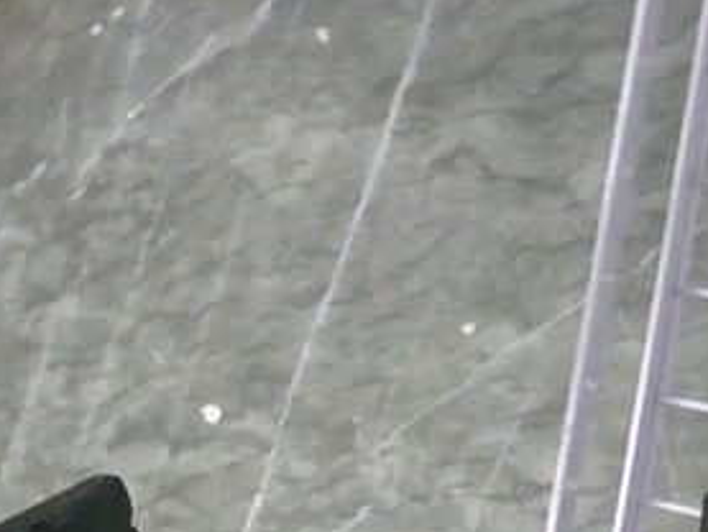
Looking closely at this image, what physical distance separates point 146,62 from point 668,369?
0.211 metres

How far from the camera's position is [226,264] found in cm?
34.9

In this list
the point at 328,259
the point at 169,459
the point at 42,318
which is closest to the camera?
the point at 328,259

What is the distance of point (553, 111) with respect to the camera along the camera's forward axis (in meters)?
0.300

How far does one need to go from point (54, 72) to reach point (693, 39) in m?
0.230

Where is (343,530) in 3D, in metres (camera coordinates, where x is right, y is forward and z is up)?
(-0.003, 0.321, -0.086)

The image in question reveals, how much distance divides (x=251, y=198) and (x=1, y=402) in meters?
0.132

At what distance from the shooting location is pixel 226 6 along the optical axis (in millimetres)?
356

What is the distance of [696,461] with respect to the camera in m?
0.272

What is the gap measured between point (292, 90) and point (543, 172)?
3.60 inches

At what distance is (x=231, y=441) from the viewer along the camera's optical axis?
0.343m

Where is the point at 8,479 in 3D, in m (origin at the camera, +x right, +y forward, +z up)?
(-0.130, 0.387, -0.081)

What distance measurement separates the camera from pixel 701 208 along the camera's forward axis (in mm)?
278

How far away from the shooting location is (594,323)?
0.270 metres

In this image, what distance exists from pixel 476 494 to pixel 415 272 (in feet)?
0.235

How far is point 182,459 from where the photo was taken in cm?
35.1

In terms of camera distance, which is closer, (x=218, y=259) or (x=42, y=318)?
(x=218, y=259)

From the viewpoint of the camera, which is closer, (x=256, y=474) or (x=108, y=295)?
(x=256, y=474)

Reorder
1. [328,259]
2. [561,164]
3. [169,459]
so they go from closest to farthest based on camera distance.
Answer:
[561,164] → [328,259] → [169,459]

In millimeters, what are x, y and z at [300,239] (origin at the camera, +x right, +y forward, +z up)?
(-17, 336, 8)

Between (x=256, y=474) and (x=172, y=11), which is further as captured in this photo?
(x=172, y=11)

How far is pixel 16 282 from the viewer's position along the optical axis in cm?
39.1

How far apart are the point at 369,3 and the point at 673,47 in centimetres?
9.9
